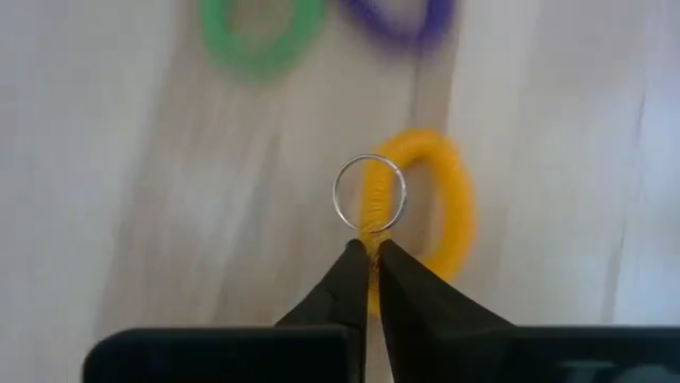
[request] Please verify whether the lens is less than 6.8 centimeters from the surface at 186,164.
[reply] No.
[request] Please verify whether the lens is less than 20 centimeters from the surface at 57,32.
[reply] Yes.
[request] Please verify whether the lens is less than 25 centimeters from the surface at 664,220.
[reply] Yes.
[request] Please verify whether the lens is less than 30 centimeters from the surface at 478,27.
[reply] Yes.
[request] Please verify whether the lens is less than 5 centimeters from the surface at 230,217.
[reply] No.
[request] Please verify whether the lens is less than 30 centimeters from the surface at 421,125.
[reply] Yes.
